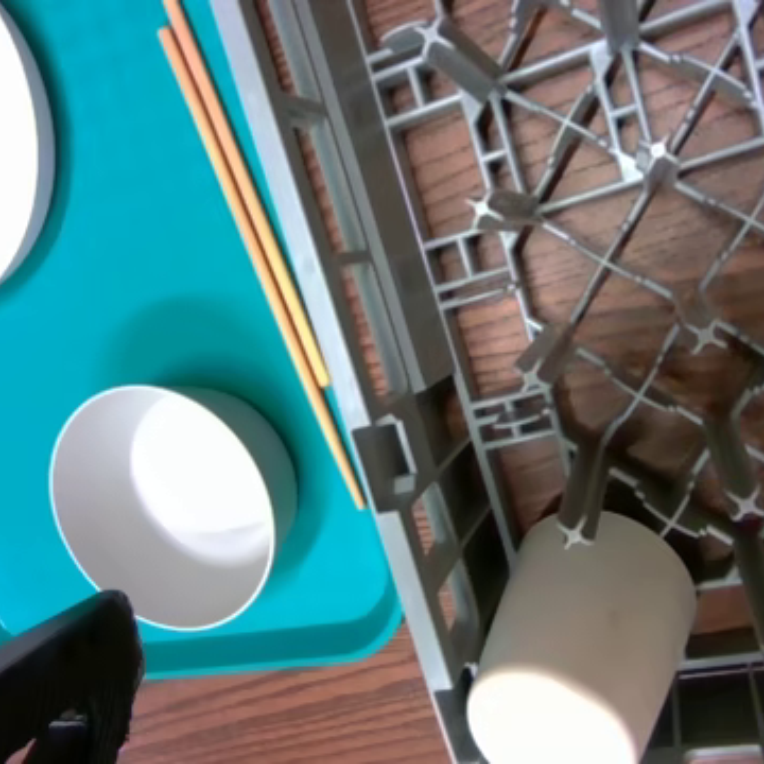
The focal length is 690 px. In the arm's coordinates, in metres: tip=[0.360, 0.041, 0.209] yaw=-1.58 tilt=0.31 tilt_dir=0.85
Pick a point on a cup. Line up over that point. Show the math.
Cup: pixel (175, 491)
Where the gripper would land: (581, 358)
Offset right in the image ≈ -0.207 m
Offset up in the image ≈ -0.084 m
Image right, in the arm's axes = (cos(yaw), sin(yaw)) = (cos(-1.58), sin(-1.58)) = (-0.009, -1.000)
Image up, in the arm's axes = (-sin(yaw), cos(yaw)) = (1.000, -0.009)
Move = offset right × image right + offset up × image up = -0.207 × (-0.009, -1.000) + (-0.084) × (1.000, -0.009) = (-0.082, 0.208) m
Target = tip + move = (0.360, 0.041) + (-0.082, 0.208) = (0.278, 0.249) m
Distance to move = √((-0.082)² + 0.208²) = 0.224 m
Lined up before the move (within 0.02 m)? 0.224 ≥ 0.02, so no
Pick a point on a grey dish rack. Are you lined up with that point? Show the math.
Grey dish rack: pixel (429, 425)
Where the gripper would land: (581, 358)
Offset right in the image ≈ -0.055 m
Offset up in the image ≈ -0.024 m
Image right, in the arm's axes = (cos(yaw), sin(yaw)) = (cos(-1.58), sin(-1.58)) = (-0.009, -1.000)
Image up, in the arm's axes = (-sin(yaw), cos(yaw)) = (1.000, -0.009)
Move = offset right × image right + offset up × image up = -0.055 × (-0.009, -1.000) + (-0.024) × (1.000, -0.009) = (-0.024, 0.055) m
Target = tip + move = (0.360, 0.041) + (-0.024, 0.055) = (0.336, 0.096) m
Distance to move = √((-0.024)² + 0.055²) = 0.060 m
Lined up (within 0.02 m)? 0.060 ≥ 0.02, so no
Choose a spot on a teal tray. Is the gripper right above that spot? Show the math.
Teal tray: pixel (126, 306)
Where the gripper would land: (581, 358)
Offset right in the image ≈ -0.232 m
Offset up in the image ≈ 0.012 m
Image right, in the arm's axes = (cos(yaw), sin(yaw)) = (cos(-1.58), sin(-1.58)) = (-0.009, -1.000)
Image up, in the arm's axes = (-sin(yaw), cos(yaw)) = (1.000, -0.009)
Move = offset right × image right + offset up × image up = -0.232 × (-0.009, -1.000) + 0.012 × (1.000, -0.009) = (0.014, 0.232) m
Target = tip + move = (0.360, 0.041) + (0.014, 0.232) = (0.374, 0.273) m
Distance to move = √(0.014² + 0.232²) = 0.232 m
Lined up (within 0.02 m)? 0.232 ≥ 0.02, so no
